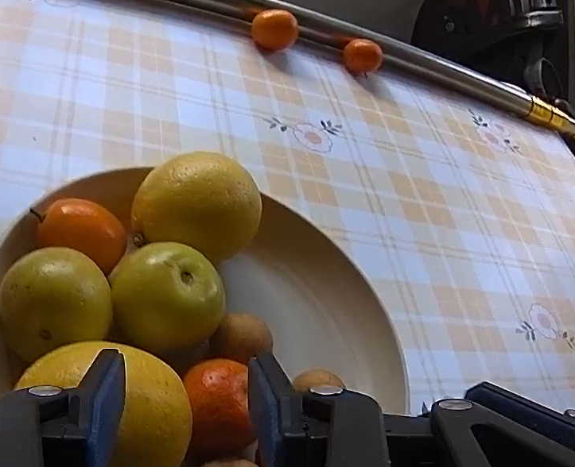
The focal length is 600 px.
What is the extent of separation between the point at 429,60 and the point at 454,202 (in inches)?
7.53

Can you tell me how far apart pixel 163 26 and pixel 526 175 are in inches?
14.10

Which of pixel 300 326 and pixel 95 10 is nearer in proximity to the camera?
pixel 300 326

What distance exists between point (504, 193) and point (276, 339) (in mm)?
301

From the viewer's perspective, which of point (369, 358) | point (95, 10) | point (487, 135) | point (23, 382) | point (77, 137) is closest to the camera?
point (23, 382)

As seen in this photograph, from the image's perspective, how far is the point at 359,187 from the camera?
15.91 inches

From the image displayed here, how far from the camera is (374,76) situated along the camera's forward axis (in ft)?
1.747

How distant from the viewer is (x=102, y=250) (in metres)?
0.238

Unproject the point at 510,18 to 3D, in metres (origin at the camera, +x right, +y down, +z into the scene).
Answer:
(0.497, -0.453, 1.170)

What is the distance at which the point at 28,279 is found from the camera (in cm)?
19.5

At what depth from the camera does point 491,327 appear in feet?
1.210

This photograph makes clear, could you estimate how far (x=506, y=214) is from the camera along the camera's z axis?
473 mm

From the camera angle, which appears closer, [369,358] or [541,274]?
[369,358]

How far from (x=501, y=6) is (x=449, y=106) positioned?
0.838 metres

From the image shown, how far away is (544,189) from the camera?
1.770 feet

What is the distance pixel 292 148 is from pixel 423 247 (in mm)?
110

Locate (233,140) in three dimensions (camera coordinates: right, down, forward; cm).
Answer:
(-3.4, -5.9, 37.8)

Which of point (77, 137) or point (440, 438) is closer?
point (440, 438)

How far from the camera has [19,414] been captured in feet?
0.288

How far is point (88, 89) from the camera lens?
0.349 m

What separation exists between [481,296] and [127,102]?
10.34 inches

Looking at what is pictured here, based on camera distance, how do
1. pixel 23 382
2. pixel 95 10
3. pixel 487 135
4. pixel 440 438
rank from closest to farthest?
pixel 440 438 < pixel 23 382 < pixel 95 10 < pixel 487 135

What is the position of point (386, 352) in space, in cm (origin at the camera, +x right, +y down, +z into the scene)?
(4.9, 5.7, 28.4)
